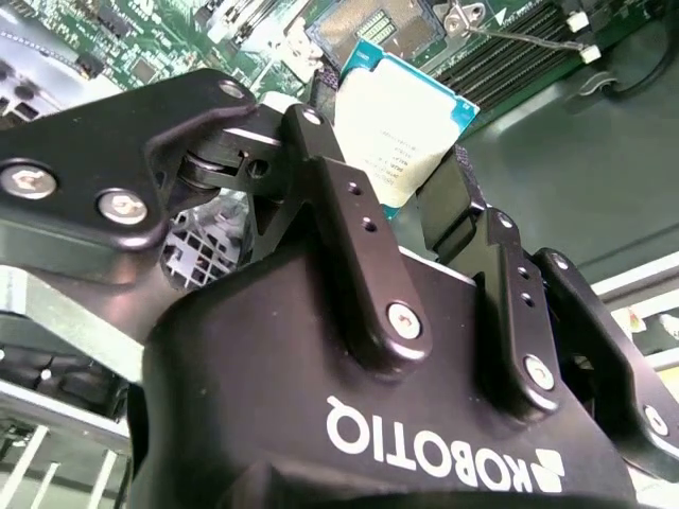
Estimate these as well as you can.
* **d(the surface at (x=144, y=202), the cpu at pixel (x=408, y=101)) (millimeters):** 90
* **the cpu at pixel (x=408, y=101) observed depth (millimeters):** 127
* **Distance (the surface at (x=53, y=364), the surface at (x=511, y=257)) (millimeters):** 323
